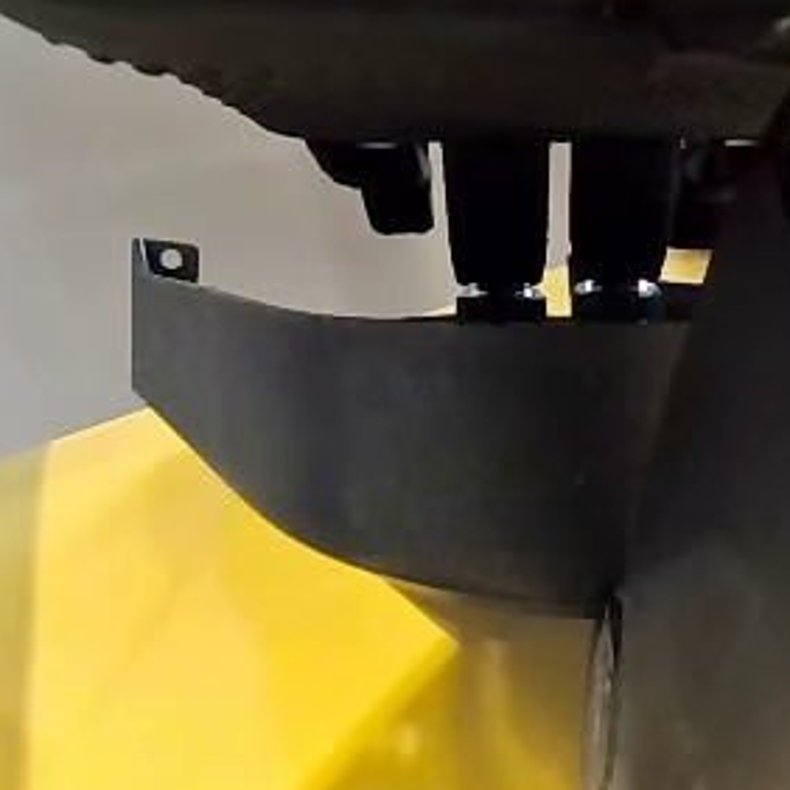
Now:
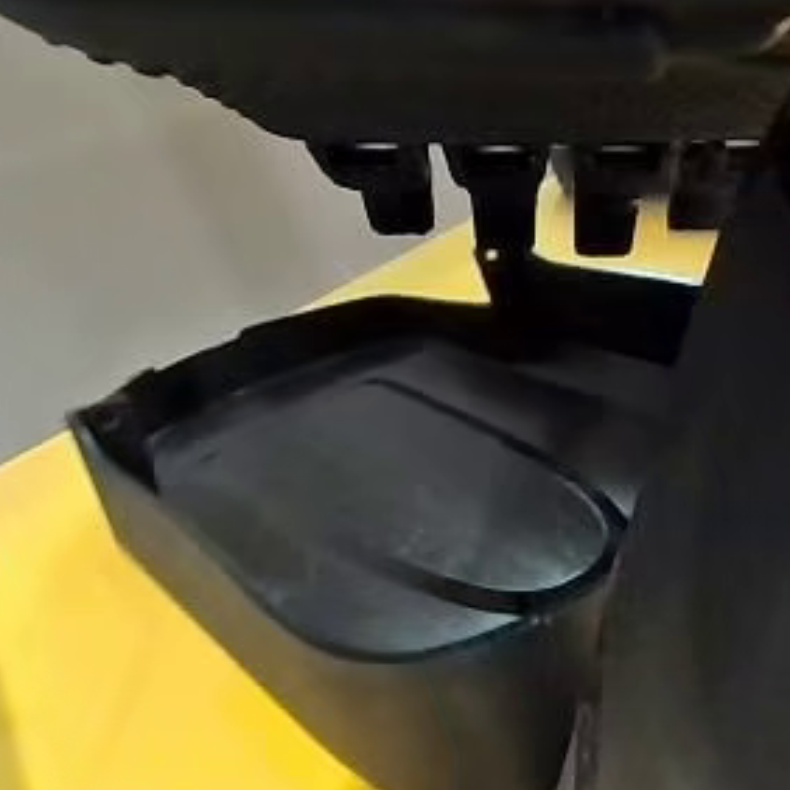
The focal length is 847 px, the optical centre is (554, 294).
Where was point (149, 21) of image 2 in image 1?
on the gripper
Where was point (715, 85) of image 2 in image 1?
on the gripper
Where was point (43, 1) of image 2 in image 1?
on the gripper
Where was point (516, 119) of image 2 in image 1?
on the gripper
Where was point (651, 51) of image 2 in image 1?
on the gripper
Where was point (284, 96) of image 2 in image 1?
on the gripper
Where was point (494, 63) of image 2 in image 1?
on the gripper
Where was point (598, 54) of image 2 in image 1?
on the gripper
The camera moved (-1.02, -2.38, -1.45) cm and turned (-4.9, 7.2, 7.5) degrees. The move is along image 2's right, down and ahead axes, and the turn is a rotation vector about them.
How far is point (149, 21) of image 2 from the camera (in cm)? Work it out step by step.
In image 1: it moves with the camera, so can't triangulate
Estimated depth ≈ 6.6 cm
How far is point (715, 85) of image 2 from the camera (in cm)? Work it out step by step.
In image 1: it moves with the camera, so can't triangulate
Estimated depth ≈ 7.6 cm
